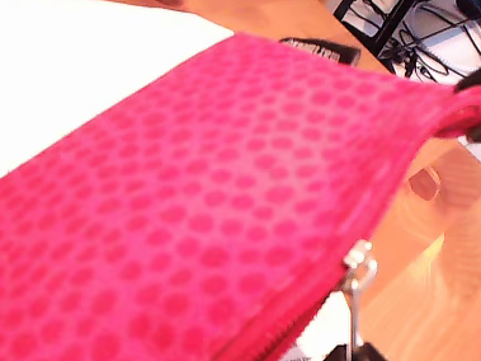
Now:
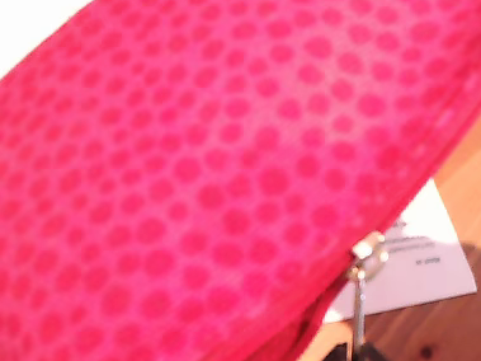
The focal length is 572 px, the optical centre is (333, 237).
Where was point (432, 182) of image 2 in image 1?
[347, 311]
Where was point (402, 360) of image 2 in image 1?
out of view
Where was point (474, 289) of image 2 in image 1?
out of view
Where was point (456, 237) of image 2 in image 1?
out of view
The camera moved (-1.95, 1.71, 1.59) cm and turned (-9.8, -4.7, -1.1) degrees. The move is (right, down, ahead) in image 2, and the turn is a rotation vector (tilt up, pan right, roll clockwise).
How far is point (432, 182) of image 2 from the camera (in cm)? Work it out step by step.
In image 1: (347, 311)
Lens distortion: small
Corrected for the turn = (347, 311) rotated by (9.8, 4.7, 1.1) degrees = (393, 214)
Parallax in x = 393 - 432 = -39 px
Pixels from centre = 393 - 333 = 60 px
Depth = (focal length * move right - pixels from centre * move ahead) / parallax = (572 * (-1.95) - 60 * 1.59) / (-39) = (-1115.4 - 95.4) / (-39) = -1210.8 / (-39) = 31.0 cm
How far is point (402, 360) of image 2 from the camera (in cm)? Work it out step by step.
In image 1: out of view, so can't triangulate
Estimated depth ~ 25.9 cm
